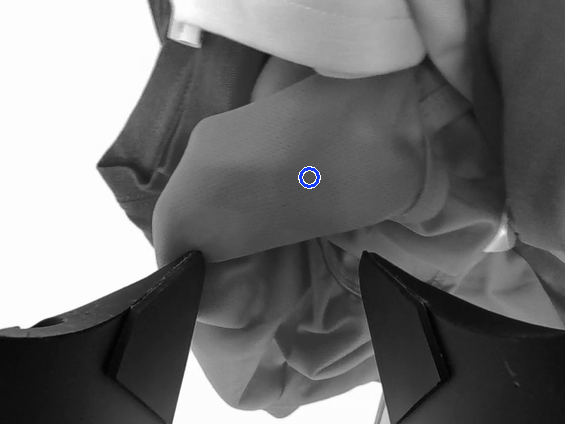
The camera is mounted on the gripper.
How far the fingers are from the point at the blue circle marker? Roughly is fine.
45 millimetres

